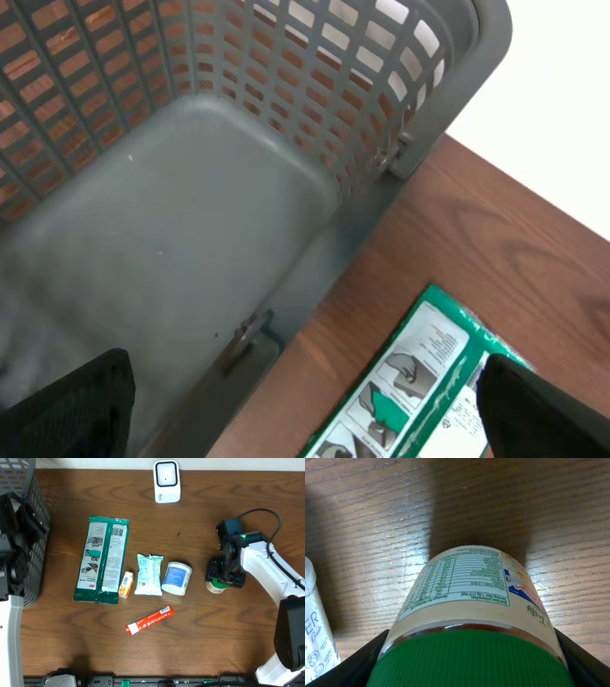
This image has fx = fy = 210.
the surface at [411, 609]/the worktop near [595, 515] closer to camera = surface at [411, 609]
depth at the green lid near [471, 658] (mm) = 54
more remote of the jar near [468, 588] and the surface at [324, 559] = surface at [324, 559]
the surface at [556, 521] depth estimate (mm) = 108
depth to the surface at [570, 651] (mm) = 71
